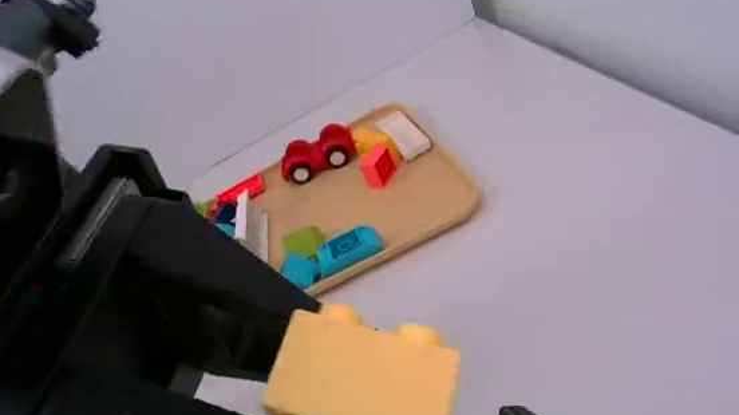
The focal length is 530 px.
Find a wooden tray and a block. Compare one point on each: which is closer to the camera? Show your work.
Wooden tray: at (431, 196), depth ~ 51.2 cm
Block: at (354, 386), depth ~ 9.4 cm
Compare the depths: 9.4 < 51.2
Answer: block
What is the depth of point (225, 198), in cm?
67.6
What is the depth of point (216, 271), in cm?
12.4
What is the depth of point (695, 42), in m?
0.431
